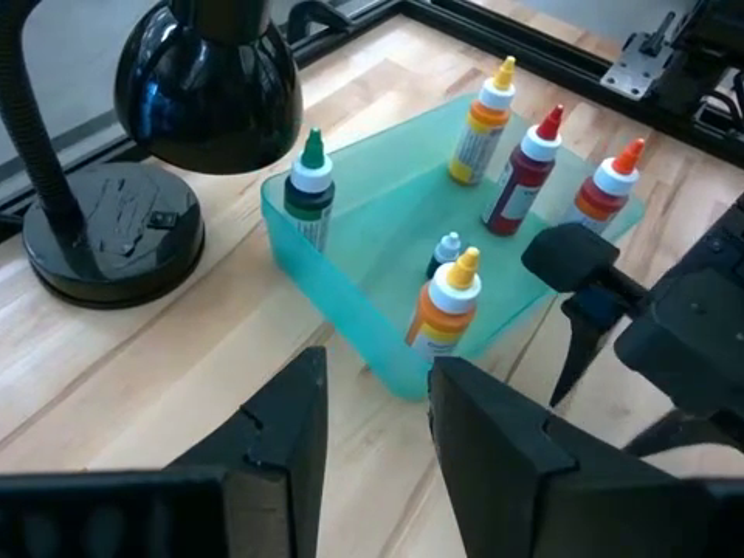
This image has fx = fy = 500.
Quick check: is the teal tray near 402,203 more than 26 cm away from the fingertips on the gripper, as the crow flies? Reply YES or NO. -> YES.
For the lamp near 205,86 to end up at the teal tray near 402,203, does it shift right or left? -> Right.
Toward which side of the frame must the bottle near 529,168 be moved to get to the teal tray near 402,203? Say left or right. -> Left.
